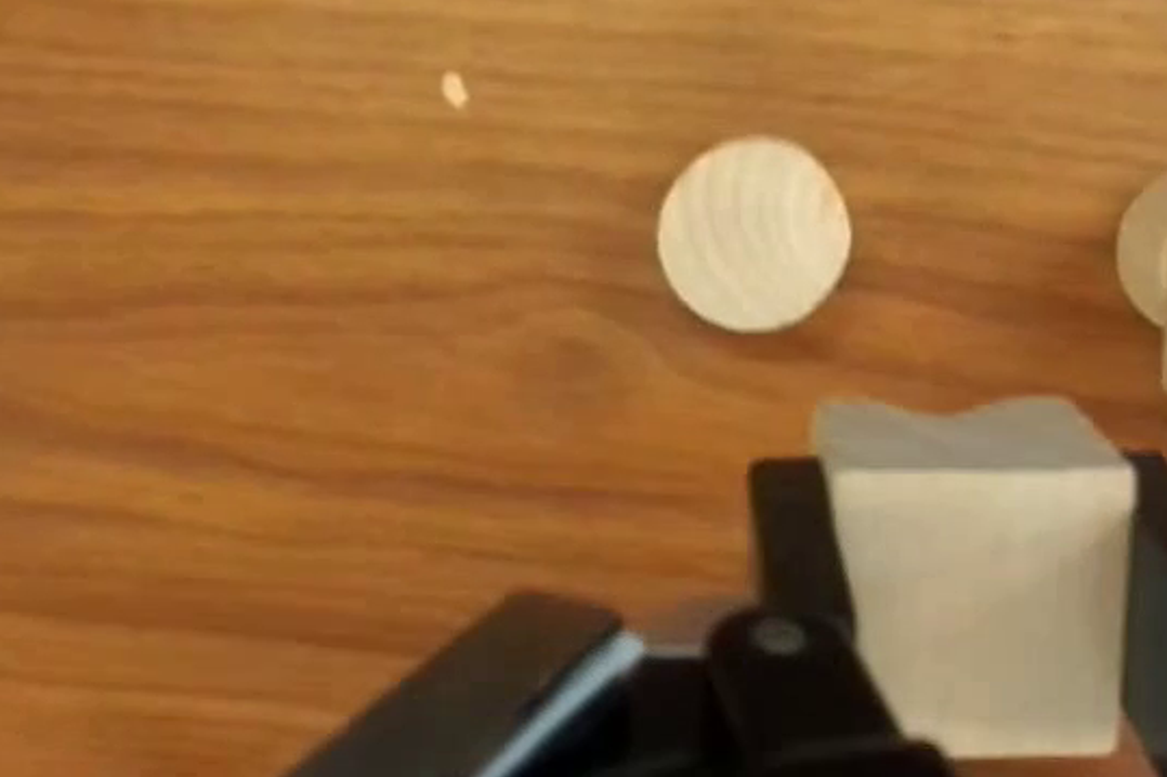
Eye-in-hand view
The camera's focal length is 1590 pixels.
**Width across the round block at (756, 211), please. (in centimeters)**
My estimate is 3.0 centimeters.

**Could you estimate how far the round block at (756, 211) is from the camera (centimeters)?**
Its depth is about 24.4 centimeters.

